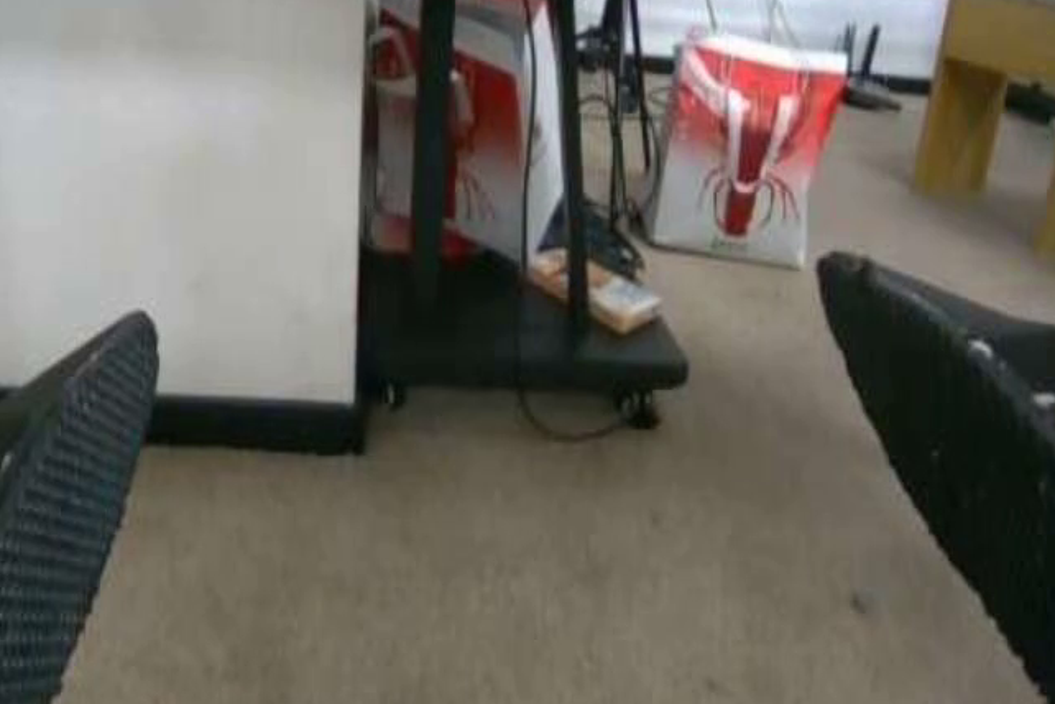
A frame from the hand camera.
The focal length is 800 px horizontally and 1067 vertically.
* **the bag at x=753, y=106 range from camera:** 1.42 m
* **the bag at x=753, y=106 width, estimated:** 0.26 m
